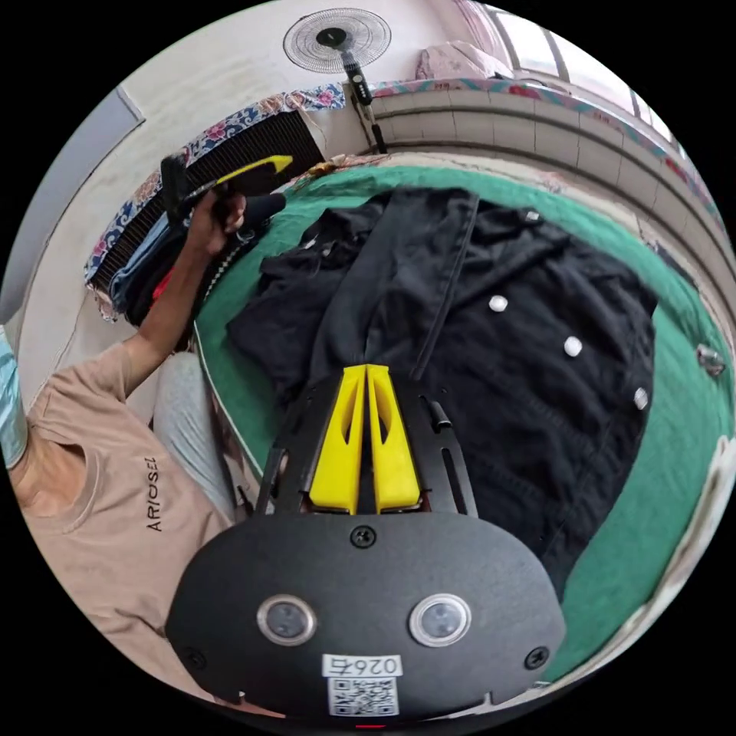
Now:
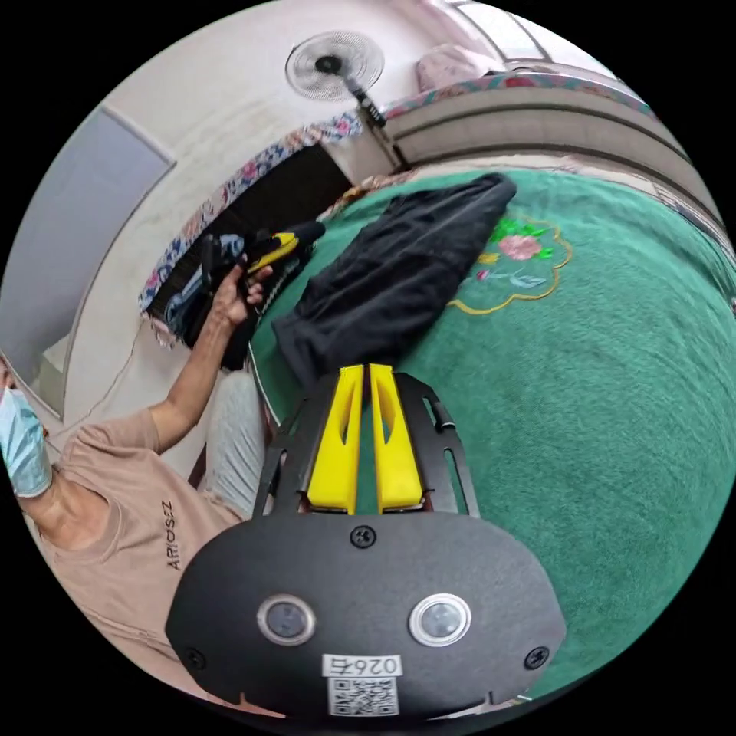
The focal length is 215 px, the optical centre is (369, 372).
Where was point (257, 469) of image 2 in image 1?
[207, 456]
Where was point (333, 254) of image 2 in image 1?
[294, 233]
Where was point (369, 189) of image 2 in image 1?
[339, 166]
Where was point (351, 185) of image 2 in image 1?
[321, 160]
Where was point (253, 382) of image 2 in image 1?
[198, 366]
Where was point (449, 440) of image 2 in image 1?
on the gripper
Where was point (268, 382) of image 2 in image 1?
[215, 369]
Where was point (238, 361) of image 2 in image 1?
[182, 339]
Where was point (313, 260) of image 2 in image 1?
[268, 235]
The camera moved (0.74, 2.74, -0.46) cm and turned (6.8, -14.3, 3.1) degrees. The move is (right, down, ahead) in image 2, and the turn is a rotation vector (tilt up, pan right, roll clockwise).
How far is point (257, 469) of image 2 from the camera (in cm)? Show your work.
In image 1: (207, 456)
Lens distortion: too large to triangulate
Depth: about 34.7 cm
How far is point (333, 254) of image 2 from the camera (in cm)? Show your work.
In image 1: (294, 233)
Lens distortion: too large to triangulate
Depth: about 51.4 cm
